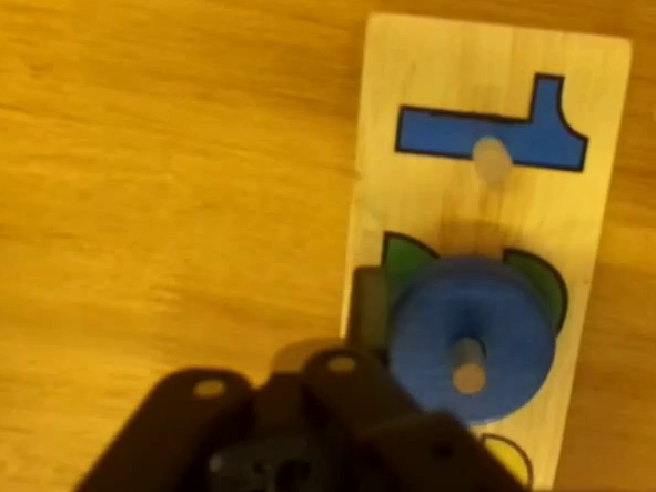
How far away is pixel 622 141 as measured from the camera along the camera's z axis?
175 millimetres

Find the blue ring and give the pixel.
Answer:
(516, 341)

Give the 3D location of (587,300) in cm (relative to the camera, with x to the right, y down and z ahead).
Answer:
(6.0, 1.3, 18.5)

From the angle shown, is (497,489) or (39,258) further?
(39,258)

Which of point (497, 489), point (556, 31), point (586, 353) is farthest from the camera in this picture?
point (586, 353)

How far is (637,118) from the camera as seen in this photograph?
0.173m

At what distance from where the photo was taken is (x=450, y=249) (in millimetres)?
183

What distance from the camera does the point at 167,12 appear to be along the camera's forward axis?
0.580 feet

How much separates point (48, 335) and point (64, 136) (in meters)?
0.050

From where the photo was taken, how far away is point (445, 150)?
0.576ft

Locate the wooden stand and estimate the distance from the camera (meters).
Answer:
(487,53), 0.167 meters

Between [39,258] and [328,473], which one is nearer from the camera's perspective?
[328,473]

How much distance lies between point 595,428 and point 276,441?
0.114m

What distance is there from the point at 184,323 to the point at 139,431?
0.094m

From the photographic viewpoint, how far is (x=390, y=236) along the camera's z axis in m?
0.183

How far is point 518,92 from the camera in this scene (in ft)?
0.555

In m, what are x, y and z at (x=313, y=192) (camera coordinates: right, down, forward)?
(-0.003, -0.012, 0.186)

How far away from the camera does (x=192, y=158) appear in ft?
0.613
